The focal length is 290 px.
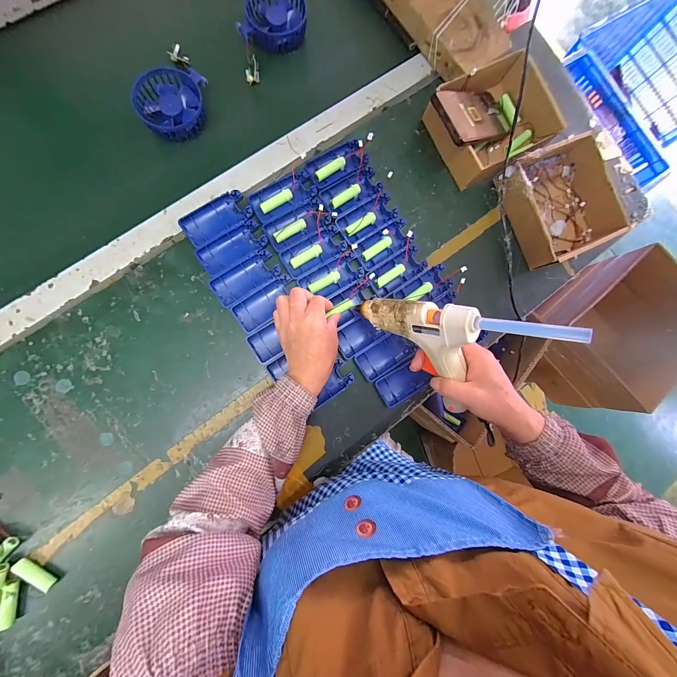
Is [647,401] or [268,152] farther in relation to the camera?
[647,401]

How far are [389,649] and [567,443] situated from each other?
0.878 feet

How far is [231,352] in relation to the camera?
0.41m

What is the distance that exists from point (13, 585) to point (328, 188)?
64.4 centimetres

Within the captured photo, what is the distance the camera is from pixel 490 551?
21.3 centimetres

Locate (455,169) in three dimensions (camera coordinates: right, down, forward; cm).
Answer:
(18.1, -26.0, 44.5)

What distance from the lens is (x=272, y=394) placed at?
345 millimetres

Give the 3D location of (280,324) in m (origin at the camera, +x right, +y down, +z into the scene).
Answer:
(-0.074, -0.018, 0.371)

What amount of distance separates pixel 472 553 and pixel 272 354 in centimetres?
30.8

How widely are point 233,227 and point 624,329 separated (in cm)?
123.0

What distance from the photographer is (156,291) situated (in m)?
0.40

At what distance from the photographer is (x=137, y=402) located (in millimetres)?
384

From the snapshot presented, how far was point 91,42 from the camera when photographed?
463mm

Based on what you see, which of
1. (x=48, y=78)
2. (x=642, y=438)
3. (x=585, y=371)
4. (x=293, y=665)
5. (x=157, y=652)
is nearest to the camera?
(x=293, y=665)

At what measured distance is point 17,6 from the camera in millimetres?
397

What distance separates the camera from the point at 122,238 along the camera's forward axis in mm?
389

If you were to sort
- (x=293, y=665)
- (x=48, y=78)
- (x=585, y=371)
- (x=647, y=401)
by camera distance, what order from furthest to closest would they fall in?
(x=647, y=401), (x=585, y=371), (x=48, y=78), (x=293, y=665)

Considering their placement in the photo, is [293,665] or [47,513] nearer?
[293,665]

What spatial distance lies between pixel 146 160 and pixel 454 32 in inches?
24.58

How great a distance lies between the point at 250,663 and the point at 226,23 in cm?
82.7

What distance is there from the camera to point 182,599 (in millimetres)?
222

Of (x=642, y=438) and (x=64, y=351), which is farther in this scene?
(x=642, y=438)

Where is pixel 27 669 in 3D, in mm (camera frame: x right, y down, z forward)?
(-375, 400, 347)
